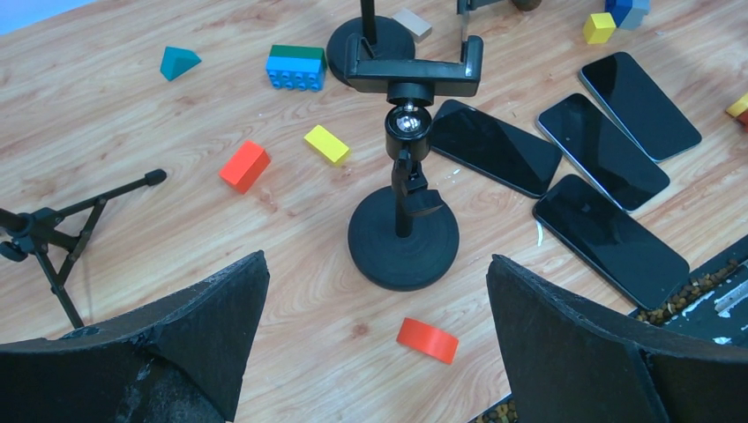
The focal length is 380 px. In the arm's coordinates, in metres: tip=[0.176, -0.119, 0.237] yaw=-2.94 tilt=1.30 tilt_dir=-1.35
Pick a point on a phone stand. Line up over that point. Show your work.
Phone stand: at (403, 231)
Spot straight below the gripper: (389, 330)
Gap right in the picture: about 0.014 m
Gap up in the picture: about 0.086 m
Picture right, in the arm's axes = (cos(yaw), sin(yaw)) = (cos(-2.94), sin(-2.94)) = (-0.980, -0.200)
Picture up, in the arm's axes = (-sin(yaw), cos(yaw)) = (0.200, -0.980)
Move = gap right * picture right + gap up * picture up = 0.014 * (-0.980, -0.200) + 0.086 * (0.200, -0.980) = (0.003, -0.087) m
Target = tip + move = (0.176, -0.119) + (0.003, -0.087) = (0.179, -0.206) m
Distance to move = sqrt(0.003^2 + (-0.087)^2) = 0.087 m
Already lined up (within 0.02 m)? 0.087 >= 0.02, so no
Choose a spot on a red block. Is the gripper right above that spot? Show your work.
Red block: at (248, 163)
Spot straight below the gripper: (389, 330)
Gap right in the picture: about -0.150 m
Gap up in the picture: about 0.165 m
Picture right, in the arm's axes = (cos(yaw), sin(yaw)) = (cos(-2.94), sin(-2.94)) = (-0.980, -0.200)
Picture up, in the arm's axes = (-sin(yaw), cos(yaw)) = (0.200, -0.980)
Move = gap right * picture right + gap up * picture up = -0.150 * (-0.980, -0.200) + 0.165 * (0.200, -0.980) = (0.180, -0.132) m
Target = tip + move = (0.176, -0.119) + (0.180, -0.132) = (0.356, -0.251) m
Distance to move = sqrt(0.180^2 + (-0.132)^2) = 0.223 m
Lined up (within 0.02 m)? 0.223 >= 0.02, so no
